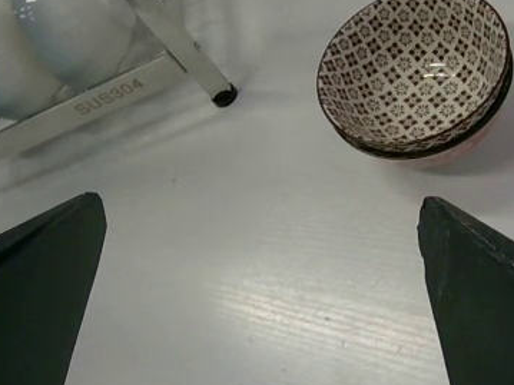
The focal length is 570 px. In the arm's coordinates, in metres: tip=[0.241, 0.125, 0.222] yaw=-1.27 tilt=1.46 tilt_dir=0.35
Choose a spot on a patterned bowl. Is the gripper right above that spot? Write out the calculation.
Patterned bowl: at (414, 69)
Going straight down, the gripper lands at: (447, 366)
Gap right in the image ~ 0.012 m (measured parallel to the ground, though from here the point appears left of the landing spot)
Gap up in the image ~ 0.189 m
Image right, in the arm's axes = (cos(yaw), sin(yaw)) = (cos(-1.27), sin(-1.27)) = (0.296, -0.955)
Image up, in the arm's axes = (-sin(yaw), cos(yaw)) = (0.955, 0.296)
Move = gap right * image right + gap up * image up = 0.012 * (0.296, -0.955) + 0.189 * (0.955, 0.296) = (0.184, 0.044) m
Goal = tip + move = (0.241, 0.125) + (0.184, 0.044) = (0.425, 0.169) m
Distance to move = sqrt(0.184**2 + 0.044**2) = 0.189 m
Lined up (within 0.02 m)? 0.189 >= 0.02, so no
